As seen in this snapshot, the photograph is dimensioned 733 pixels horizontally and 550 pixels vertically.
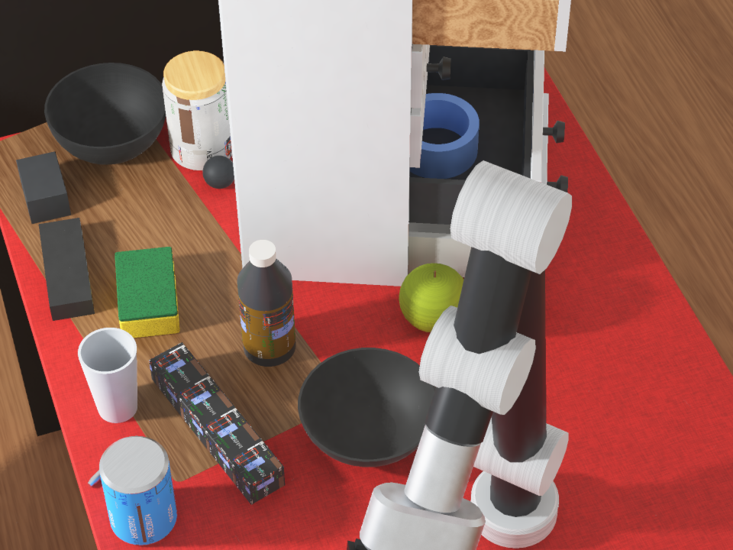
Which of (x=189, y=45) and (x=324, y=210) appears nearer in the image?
(x=324, y=210)

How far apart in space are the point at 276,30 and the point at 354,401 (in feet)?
1.49

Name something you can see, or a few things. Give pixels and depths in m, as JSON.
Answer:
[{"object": "can", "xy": [138, 490], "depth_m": 1.905}, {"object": "ball", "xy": [218, 172], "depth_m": 2.301}]

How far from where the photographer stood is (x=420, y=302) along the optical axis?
6.972ft

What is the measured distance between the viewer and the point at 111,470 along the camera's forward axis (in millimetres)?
1919

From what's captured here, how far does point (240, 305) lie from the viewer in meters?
2.09

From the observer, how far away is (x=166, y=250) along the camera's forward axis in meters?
2.21

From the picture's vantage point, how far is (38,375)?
3.05 m

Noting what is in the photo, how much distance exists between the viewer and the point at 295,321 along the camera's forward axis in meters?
2.19

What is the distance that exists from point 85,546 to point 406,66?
137.2cm

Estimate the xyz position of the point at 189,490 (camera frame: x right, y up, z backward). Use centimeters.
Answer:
(-19.8, -24.1, -203.3)

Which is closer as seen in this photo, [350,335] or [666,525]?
[666,525]

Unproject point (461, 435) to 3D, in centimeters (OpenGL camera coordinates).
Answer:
(8.4, -14.2, -160.5)

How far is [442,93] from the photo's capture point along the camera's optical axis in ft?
7.29

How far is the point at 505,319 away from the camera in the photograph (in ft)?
5.12

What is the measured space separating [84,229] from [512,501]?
687 millimetres

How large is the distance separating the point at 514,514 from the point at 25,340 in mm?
1248
